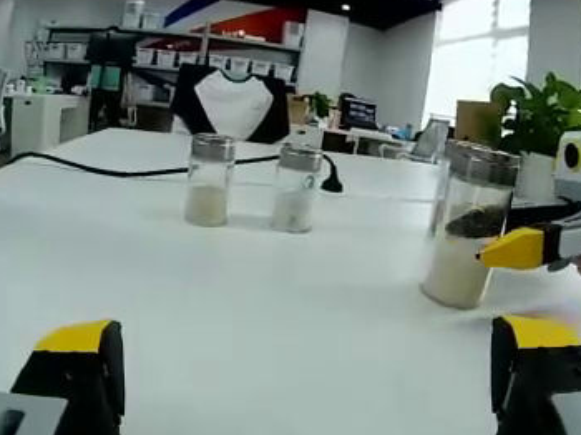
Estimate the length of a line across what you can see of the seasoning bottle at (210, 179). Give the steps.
Actual size ≈ 4.2 cm
Edges: (188, 177), (230, 182)
Apparent size = √((230 - 188)² + (182 - 177)²) = 42 px
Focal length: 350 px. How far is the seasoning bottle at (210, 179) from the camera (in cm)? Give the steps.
Depth = focal length × actual size / apparent size = 350 × 4.2 / 42 = 35.0 cm
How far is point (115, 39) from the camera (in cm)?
315.6
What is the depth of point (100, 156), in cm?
56.5
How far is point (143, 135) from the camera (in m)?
0.94
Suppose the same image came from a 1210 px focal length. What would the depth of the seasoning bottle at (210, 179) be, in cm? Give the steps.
Depth = focal length × actual size / apparent size = 1210 × 4.2 / 42 = 121.0 cm
